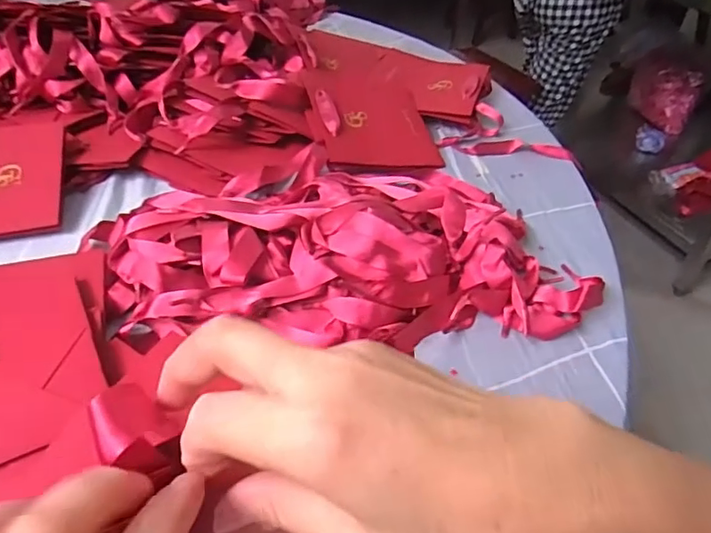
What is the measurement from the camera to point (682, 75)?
1.818 meters

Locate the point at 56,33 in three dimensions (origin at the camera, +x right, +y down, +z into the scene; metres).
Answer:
(-0.335, -0.262, 0.615)

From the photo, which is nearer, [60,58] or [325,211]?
[325,211]

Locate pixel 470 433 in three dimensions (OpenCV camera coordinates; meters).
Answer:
(0.034, 0.049, 0.158)

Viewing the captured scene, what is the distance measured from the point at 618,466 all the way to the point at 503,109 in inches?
23.26

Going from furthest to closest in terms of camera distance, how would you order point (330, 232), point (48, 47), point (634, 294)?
point (634, 294), point (48, 47), point (330, 232)

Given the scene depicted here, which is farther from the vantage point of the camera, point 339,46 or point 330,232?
point 339,46

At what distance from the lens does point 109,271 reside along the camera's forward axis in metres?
0.434

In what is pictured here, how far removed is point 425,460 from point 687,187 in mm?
1862

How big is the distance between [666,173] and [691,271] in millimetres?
334

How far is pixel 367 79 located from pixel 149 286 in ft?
1.347

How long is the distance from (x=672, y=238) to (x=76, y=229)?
5.498 ft

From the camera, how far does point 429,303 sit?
0.411m

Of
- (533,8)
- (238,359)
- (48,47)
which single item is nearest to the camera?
(238,359)

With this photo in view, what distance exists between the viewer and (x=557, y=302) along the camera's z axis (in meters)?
0.418

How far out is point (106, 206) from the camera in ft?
1.739

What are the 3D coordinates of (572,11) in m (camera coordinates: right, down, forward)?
(0.567, -0.667, 1.413)

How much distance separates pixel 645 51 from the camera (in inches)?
80.49

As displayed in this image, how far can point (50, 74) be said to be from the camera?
616mm

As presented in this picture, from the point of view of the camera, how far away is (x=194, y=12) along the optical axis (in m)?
0.642

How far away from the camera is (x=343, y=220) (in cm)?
44.2

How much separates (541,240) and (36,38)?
586 millimetres

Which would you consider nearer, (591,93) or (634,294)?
(634,294)
